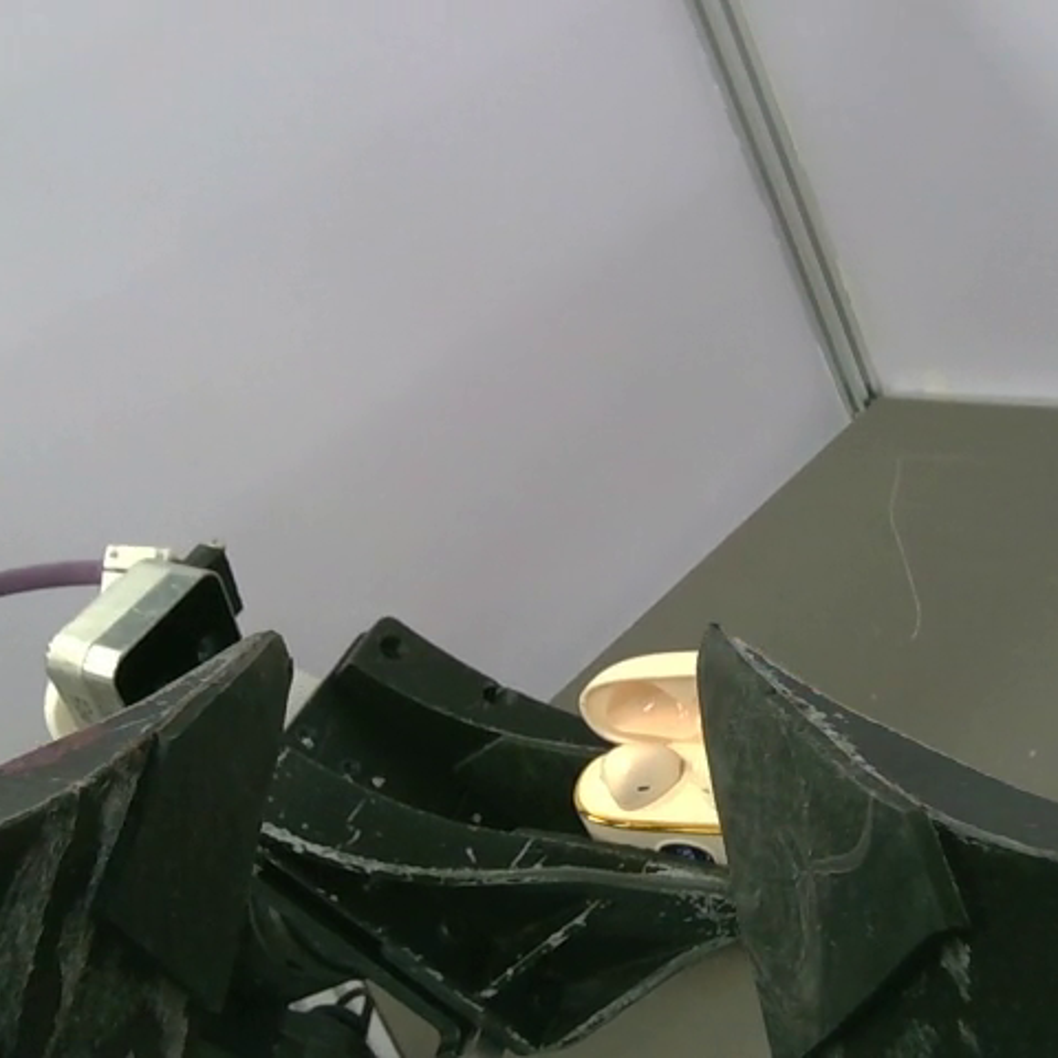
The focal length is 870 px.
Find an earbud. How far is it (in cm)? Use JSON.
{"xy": [640, 772], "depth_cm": 19.2}
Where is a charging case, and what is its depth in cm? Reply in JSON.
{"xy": [640, 699], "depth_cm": 20.1}
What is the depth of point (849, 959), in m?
0.085
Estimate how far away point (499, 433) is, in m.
0.737
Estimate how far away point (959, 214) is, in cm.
71.1
